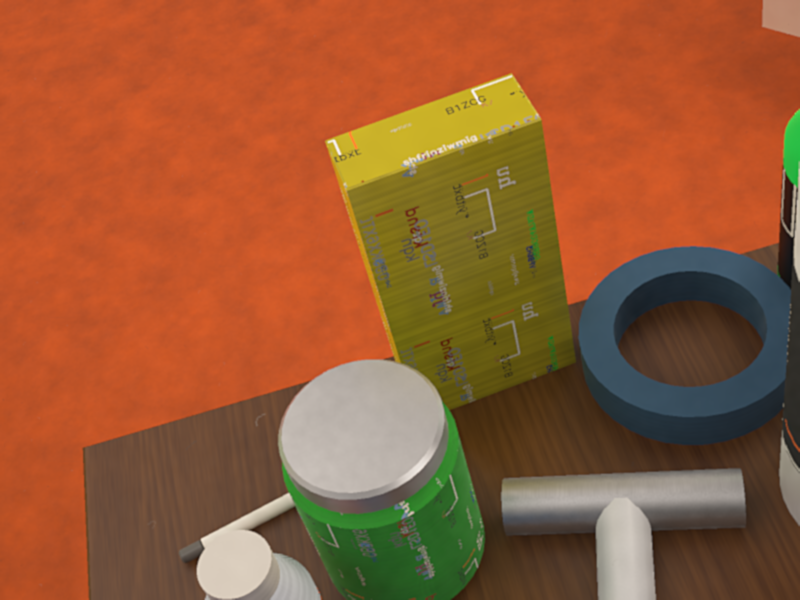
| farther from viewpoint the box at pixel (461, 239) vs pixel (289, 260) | Pixel (289, 260). |
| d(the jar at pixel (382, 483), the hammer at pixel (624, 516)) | 0.127 m. |
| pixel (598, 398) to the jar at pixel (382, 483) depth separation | 0.128 m. |
